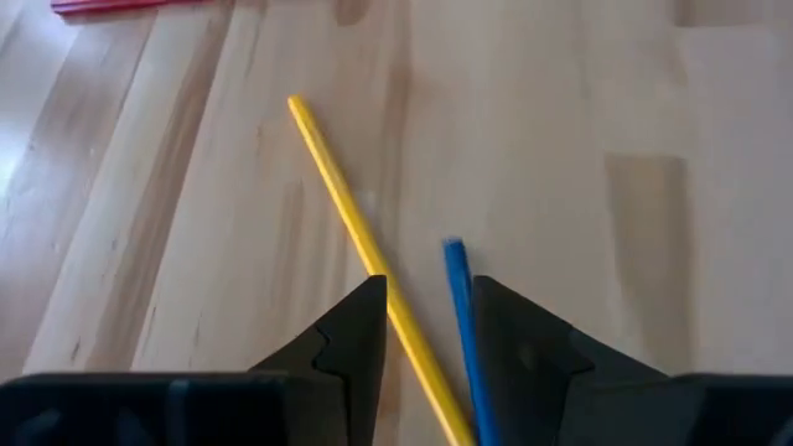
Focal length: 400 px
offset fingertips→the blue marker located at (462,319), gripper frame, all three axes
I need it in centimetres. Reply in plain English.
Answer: In the end effector's own frame, reaching the blue marker located at (462,319) takes a move of 1.3 cm right, 2.6 cm down and 2.9 cm forward.
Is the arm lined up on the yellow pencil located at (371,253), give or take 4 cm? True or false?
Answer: True.
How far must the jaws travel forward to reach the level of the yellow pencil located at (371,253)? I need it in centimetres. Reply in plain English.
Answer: The approach depth from the fingertips to the yellow pencil located at (371,253) is about 4.8 cm.
